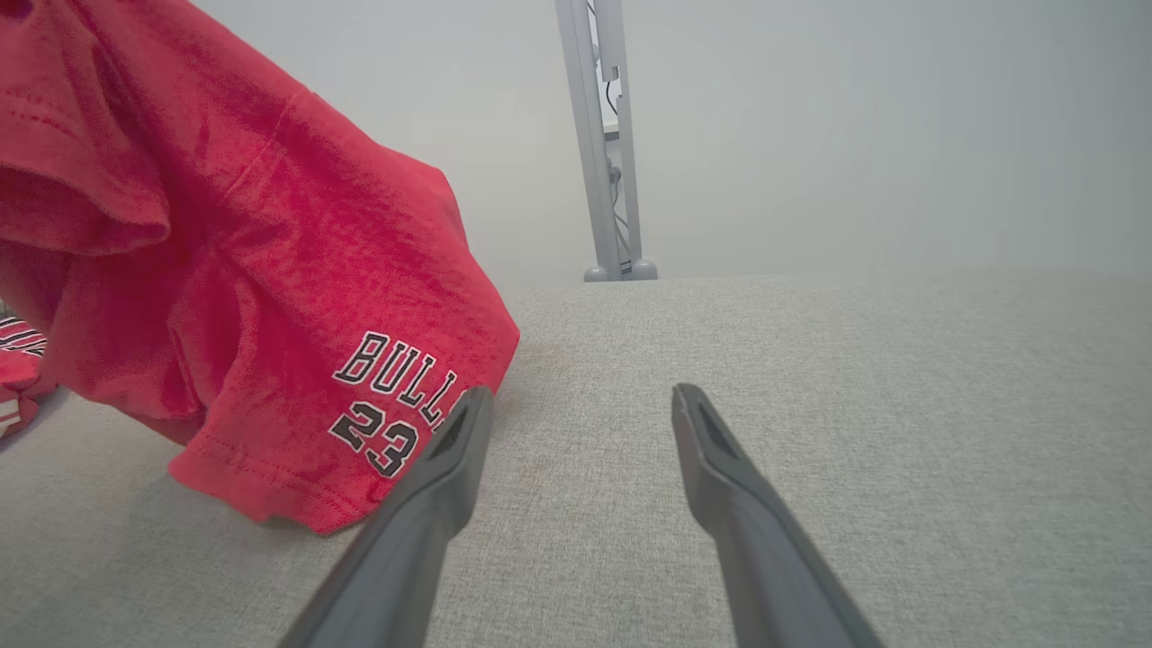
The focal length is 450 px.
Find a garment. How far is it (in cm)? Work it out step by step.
Location: (249, 284)
Edge pixels: (110, 403), (316, 96)
Apparent span = sqrt((316 - 110)^2 + (403 - 96)^2) = 370 px
Actual span: about 14.7 cm
Distance = focal length * actual span / apparent span = 450 * 14.7 / 370 = 17.9 cm
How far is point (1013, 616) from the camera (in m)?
0.14
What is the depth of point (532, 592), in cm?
16.9
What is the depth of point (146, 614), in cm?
18.6
